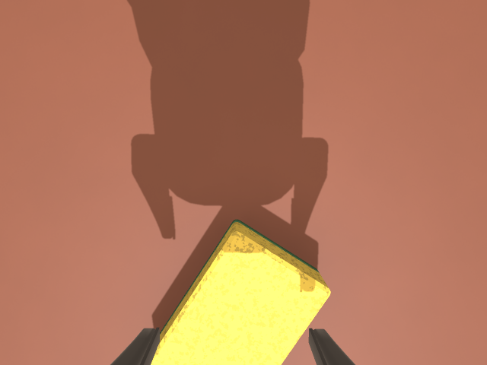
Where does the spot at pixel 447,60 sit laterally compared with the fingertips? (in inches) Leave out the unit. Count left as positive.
-4.6
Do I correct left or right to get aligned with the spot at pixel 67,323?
left
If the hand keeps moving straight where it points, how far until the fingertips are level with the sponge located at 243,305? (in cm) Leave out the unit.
2.2
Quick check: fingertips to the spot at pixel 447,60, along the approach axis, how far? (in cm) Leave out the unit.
5.1
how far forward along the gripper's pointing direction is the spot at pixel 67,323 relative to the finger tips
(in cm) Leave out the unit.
5.3
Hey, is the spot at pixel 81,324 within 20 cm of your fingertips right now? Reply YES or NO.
YES.
